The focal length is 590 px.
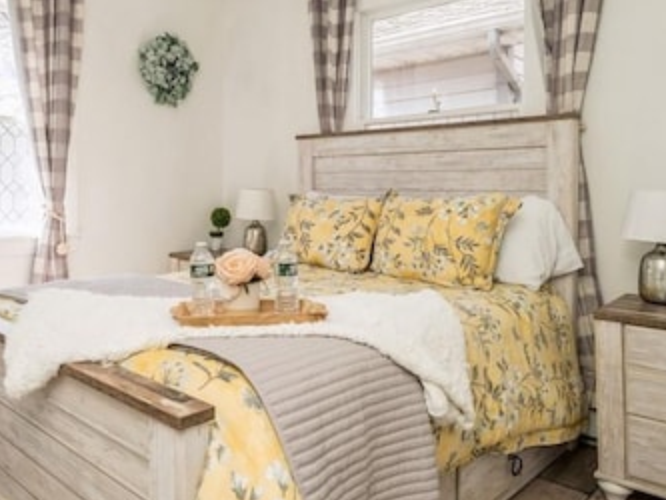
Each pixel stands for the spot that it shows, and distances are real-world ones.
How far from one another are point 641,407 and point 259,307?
4.79 feet

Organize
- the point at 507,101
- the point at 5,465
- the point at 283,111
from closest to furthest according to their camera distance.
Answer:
the point at 5,465 < the point at 507,101 < the point at 283,111

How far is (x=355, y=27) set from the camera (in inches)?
140

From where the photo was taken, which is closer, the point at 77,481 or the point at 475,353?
the point at 77,481

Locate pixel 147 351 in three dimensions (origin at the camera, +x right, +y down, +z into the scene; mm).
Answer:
(-468, 251, 1441)

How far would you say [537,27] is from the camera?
2.97 meters

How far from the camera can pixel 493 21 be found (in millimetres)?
3149

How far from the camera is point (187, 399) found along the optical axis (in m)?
1.19

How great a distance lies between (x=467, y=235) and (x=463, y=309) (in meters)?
0.52

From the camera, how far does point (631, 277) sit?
283 centimetres

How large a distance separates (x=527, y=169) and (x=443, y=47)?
92cm

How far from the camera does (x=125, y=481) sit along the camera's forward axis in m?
1.28

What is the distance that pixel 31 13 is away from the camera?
3.01 meters

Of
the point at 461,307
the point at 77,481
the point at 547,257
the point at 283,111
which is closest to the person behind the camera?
the point at 77,481

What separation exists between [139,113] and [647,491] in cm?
323

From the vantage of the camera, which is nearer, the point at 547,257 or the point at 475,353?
the point at 475,353

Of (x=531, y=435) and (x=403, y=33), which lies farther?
(x=403, y=33)

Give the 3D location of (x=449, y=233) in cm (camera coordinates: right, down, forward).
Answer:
(47, -8, 260)

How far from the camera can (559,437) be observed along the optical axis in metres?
2.46

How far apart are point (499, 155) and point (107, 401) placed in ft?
7.27

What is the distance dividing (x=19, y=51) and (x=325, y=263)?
2090 millimetres

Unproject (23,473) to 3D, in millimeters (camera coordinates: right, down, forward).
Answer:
(-892, 640, 1630)

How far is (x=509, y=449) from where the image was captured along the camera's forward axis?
2131 millimetres
